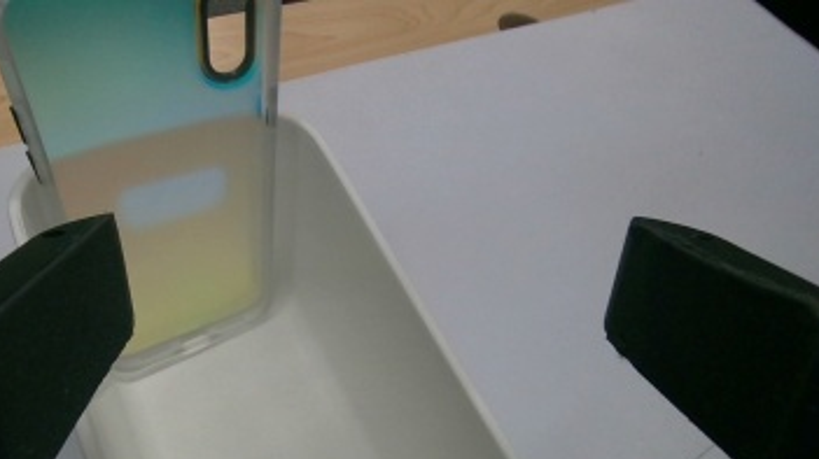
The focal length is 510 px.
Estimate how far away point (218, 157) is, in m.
0.180
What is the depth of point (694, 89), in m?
0.403
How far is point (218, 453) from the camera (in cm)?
20.5
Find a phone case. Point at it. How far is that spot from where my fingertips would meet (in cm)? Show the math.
Where the fingertips would meet: at (358, 258), depth ~ 10.8 cm
Phone case: at (152, 175), depth ~ 17.3 cm
Ahead = object depth - fingertip depth = 17.3 - 10.8 = 6.5 cm
Right of the fingertips ~ -6.7 cm
Down from the fingertips ~ -3.1 cm
Total distance = sqrt(ahead**2 + right**2 + down**2) = sqrt(6.5**2 + (-6.7)**2 + (-3.1)**2) = 9.8 cm
